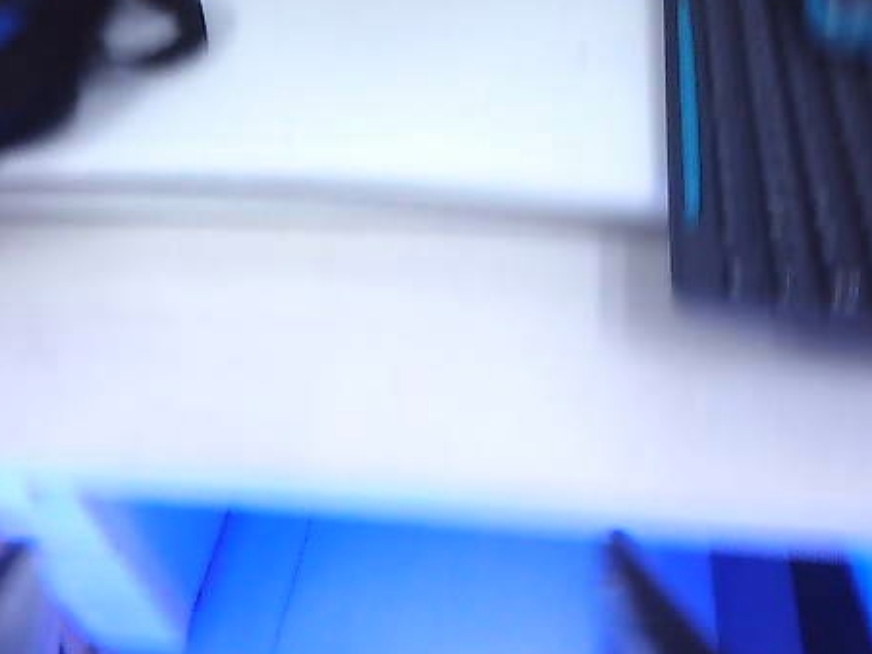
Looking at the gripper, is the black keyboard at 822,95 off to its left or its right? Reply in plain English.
It's right for the black keyboard at 822,95.
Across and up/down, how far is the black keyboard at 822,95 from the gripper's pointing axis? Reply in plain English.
Go 19.9 cm right and 9.1 cm down.
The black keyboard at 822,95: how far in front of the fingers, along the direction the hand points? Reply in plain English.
Close to 32.6 cm.
